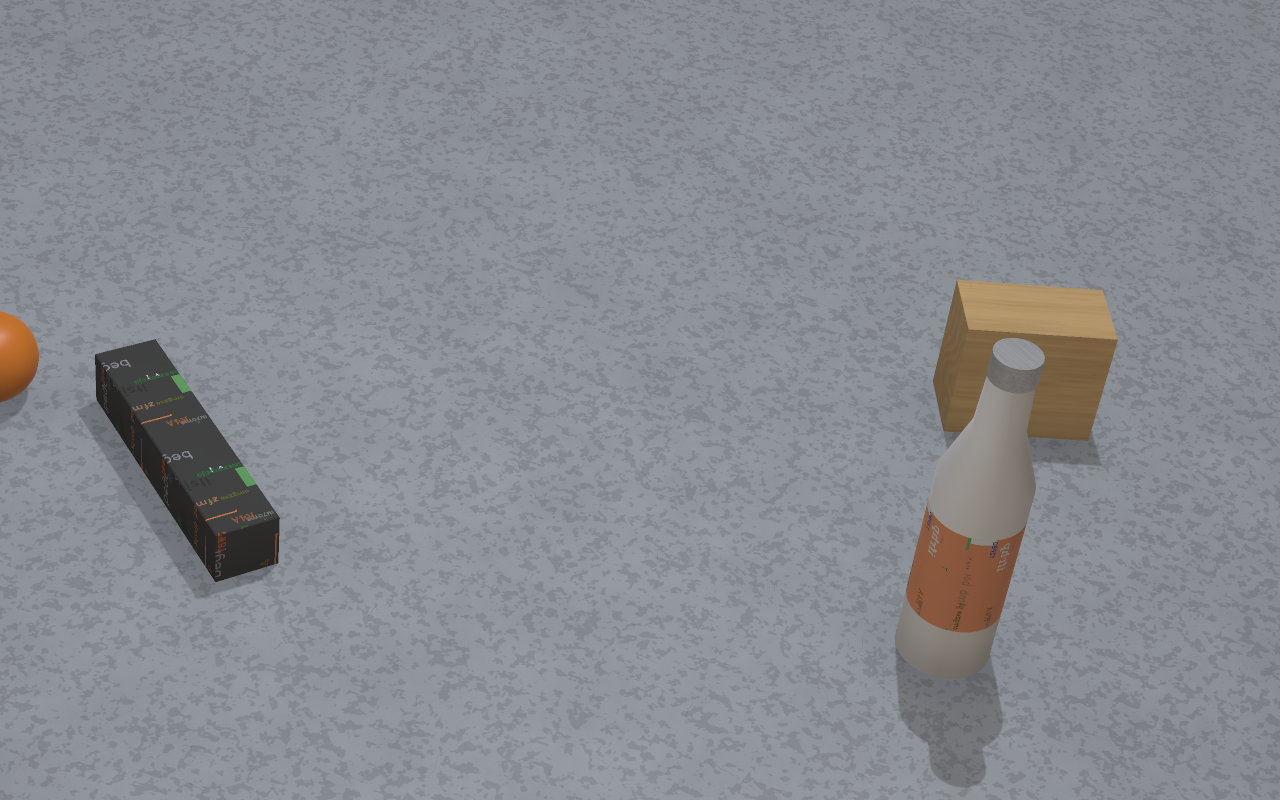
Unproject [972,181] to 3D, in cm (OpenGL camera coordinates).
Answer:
(26.7, 17.5, -196.8)

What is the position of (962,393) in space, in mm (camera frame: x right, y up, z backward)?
(222, 4, -1688)

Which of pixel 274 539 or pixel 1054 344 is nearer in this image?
pixel 274 539

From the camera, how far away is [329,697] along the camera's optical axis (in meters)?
1.443

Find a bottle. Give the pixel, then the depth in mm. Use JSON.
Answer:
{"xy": [973, 524], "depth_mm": 1438}

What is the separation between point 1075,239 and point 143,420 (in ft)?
2.496

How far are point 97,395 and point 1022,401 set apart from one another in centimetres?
62.0

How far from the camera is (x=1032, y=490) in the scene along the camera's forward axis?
144.3 cm

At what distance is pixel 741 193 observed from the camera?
1916mm

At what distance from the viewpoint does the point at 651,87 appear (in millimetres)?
2025

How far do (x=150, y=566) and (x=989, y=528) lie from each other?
1.683 ft

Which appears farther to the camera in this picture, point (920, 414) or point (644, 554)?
point (920, 414)

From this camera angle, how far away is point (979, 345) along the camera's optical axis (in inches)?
65.45

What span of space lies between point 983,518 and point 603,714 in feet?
0.829

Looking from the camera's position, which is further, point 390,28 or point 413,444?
point 390,28

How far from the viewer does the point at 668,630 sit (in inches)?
59.86

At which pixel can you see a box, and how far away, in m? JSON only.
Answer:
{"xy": [187, 460], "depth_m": 1.534}

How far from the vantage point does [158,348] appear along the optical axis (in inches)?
63.70

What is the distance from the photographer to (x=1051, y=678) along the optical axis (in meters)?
1.526
